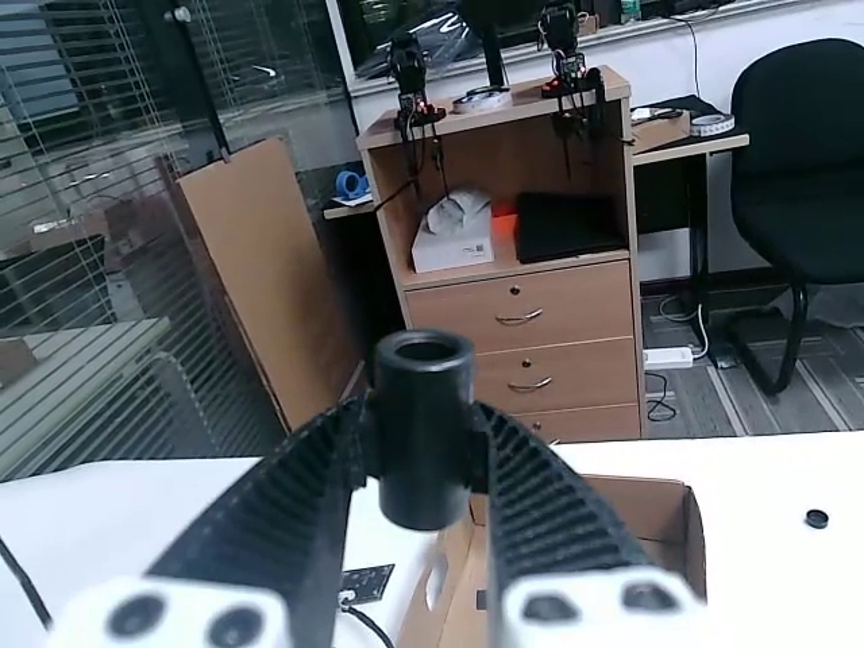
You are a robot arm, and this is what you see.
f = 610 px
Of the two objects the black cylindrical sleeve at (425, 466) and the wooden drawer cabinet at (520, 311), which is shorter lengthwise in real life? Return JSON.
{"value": "black cylindrical sleeve"}

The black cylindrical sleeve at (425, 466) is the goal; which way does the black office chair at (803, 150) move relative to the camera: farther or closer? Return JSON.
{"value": "closer"}

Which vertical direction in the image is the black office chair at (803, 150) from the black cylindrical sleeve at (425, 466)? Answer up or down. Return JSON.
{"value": "up"}

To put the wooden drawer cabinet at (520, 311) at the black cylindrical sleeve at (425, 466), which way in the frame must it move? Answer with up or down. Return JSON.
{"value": "down"}

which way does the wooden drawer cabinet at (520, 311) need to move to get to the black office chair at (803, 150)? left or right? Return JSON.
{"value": "right"}

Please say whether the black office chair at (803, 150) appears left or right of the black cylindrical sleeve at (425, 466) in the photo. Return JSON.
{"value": "right"}

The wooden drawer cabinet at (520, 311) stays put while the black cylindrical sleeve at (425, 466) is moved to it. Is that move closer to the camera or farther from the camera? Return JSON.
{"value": "farther"}

